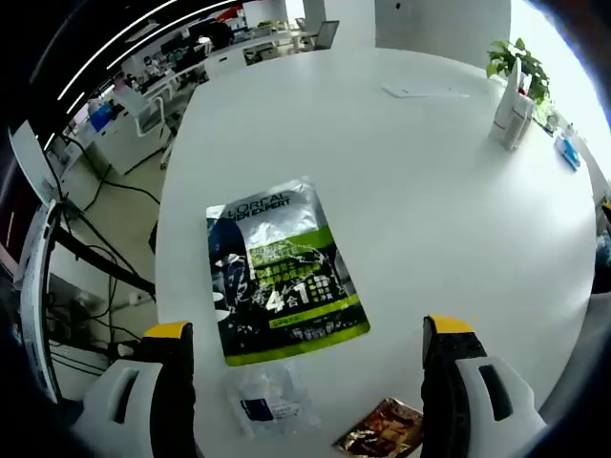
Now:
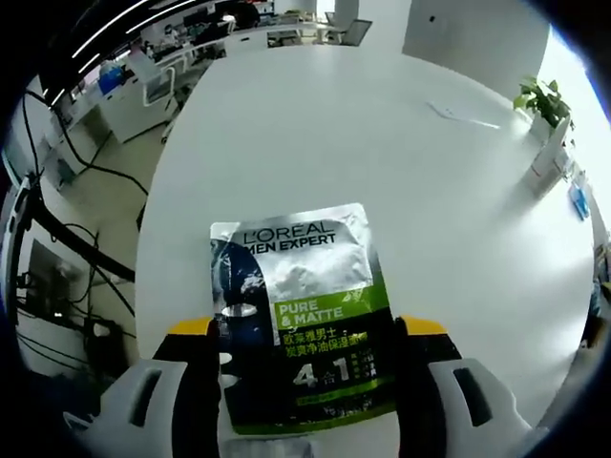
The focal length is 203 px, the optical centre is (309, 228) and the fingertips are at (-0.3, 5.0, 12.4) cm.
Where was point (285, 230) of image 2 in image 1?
[256, 203]
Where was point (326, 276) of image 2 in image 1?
[285, 226]
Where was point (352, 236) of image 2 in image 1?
[302, 198]
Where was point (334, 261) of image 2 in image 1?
[290, 216]
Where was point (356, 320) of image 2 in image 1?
[309, 254]
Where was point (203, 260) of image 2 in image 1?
[202, 235]
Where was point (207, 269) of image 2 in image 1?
[205, 241]
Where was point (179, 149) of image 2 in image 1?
[180, 162]
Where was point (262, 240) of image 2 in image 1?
[240, 212]
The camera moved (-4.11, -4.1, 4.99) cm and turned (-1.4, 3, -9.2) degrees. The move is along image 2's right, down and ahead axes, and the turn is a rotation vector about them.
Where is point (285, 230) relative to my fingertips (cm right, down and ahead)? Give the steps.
Match in image 1: (256, 203)
Lens distortion: small
With the camera's turn undone = (256, 203) rotated by (1.4, -3, 9.2) degrees = (249, 188)
Disparity in y = 188 - 230 = -42 px
Pixels from centre = 188 - 228 = -40 px
Depth = (focal length · move down - pixels from centre · move ahead) / disparity = (203 · (-4.1) - (-40) · 4.99) / (-42) = (-832.3 - (-199.6)) / (-42) = -632.7 / (-42) = 15.1 cm
Right of the camera = (x - centre x) · depth / focal length = (285 - 309) · 15.1 / 203 = -1.8 cm
Down from the camera = (y - centre y) · depth / focal length = (230 - 228) · 15.1 / 203 = 0.1 cm
From the fingertips = (right, down, depth) - fingertips = (-1.8, 0.1, 15.1) - (-0.3, 5.0, 12.4) = (-1.5, -4.9, 2.7) cm
Between the fingers? no
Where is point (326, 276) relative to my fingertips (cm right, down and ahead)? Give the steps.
Match in image 1: (285, 226)
Lens distortion: small
With the camera's turn undone = (285, 226) rotated by (1.4, -3, 9.2) degrees = (275, 216)
Disparity in y = 216 - 276 = -60 px
Pixels from centre = 216 - 228 = -12 px
Depth = (focal length · move down - pixels from centre · move ahead) / disparity = (203 · (-4.1) - (-12) · 4.99) / (-60) = (-832.3 - (-59.88)) / (-60) = -772.42 / (-60) = 12.9 cm
Right of the camera = (x - centre x) · depth / focal length = (326 - 309) · 12.9 / 203 = 1.1 cm
Down from the camera = (y - centre y) · depth / focal length = (276 - 228) · 12.9 / 203 = 3.1 cm
From the fingertips = (right, down, depth) - fingertips = (1.1, 3.1, 12.9) - (-0.3, 5.0, 12.4) = (1.4, -1.9, 0.5) cm
Between the fingers? no
